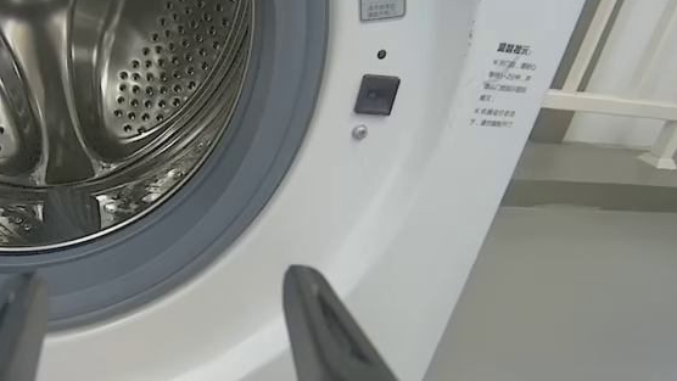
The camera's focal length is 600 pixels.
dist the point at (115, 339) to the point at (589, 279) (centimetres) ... 112.6
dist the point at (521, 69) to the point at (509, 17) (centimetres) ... 3.2
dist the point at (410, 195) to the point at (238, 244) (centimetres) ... 10.6
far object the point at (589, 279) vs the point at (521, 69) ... point at (589, 279)
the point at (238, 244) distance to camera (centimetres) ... 36.2
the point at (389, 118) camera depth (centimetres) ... 35.9
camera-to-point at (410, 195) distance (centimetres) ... 37.1
